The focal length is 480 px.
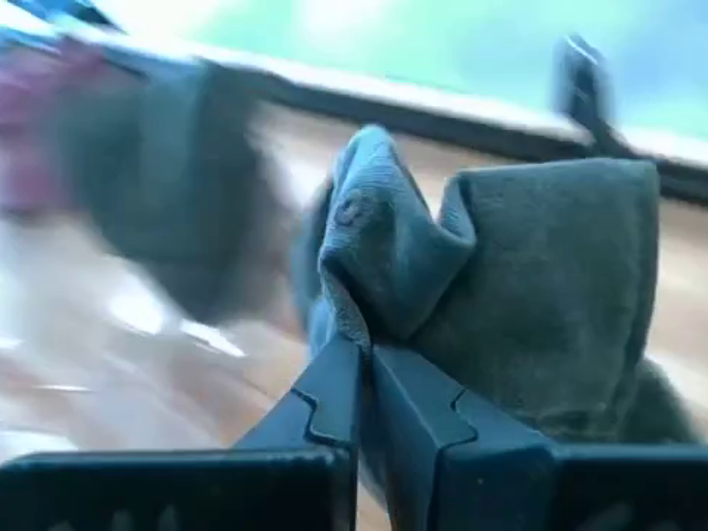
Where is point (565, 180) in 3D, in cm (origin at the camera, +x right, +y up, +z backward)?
(4.8, 1.9, -11.1)

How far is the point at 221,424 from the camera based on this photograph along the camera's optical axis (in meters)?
0.379

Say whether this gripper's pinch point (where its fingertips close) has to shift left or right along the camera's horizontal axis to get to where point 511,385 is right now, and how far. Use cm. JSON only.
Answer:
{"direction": "right", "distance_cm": 3.2}

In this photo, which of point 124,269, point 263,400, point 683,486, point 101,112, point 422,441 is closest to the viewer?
point 683,486

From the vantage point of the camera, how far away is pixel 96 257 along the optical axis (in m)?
0.475

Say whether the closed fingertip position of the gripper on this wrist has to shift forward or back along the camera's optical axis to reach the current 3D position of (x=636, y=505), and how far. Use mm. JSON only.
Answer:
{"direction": "back", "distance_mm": 73}

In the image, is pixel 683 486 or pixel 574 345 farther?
pixel 574 345

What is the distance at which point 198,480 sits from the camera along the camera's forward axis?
0.033 m

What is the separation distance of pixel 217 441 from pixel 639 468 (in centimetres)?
38.6

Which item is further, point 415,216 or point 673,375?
point 673,375

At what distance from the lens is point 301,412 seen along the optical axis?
0.066m

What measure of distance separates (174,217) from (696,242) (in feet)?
1.128

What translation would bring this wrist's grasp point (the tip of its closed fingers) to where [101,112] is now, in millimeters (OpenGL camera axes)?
(-168, 119, -190)

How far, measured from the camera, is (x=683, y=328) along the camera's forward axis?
0.313m

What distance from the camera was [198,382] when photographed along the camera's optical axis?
39.6 centimetres

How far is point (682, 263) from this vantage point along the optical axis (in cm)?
32.2

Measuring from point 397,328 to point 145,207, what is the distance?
261 millimetres

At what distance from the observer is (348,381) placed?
0.254 feet

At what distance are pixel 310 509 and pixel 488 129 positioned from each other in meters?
0.383

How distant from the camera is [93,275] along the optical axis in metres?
0.468

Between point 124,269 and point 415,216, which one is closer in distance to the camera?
point 415,216

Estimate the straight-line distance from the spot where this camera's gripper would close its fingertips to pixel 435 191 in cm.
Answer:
29.7

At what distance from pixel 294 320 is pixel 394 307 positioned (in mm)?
293

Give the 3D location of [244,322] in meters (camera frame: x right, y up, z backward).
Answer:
(-0.094, -0.048, -0.400)

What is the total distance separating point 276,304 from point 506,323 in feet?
1.006

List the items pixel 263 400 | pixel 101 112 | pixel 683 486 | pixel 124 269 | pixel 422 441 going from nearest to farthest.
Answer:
pixel 683 486
pixel 422 441
pixel 101 112
pixel 263 400
pixel 124 269

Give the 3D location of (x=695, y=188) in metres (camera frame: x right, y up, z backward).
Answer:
(0.223, 0.051, -0.326)
